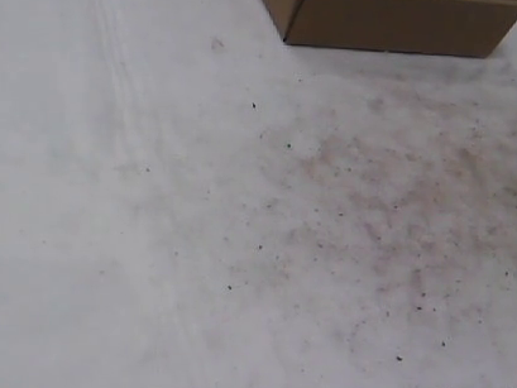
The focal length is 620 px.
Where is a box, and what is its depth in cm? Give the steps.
Position in the image: (397, 23)
Endpoints: (274, 24), (513, 24)
Apparent size = 513 - 274 = 239 px
Actual size ~ 15.5 cm
Depth = focal length * actual size / apparent size = 620 * 15.5 / 239 = 40.2 cm
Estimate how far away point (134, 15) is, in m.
0.36
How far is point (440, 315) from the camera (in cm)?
26.6
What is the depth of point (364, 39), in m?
0.39
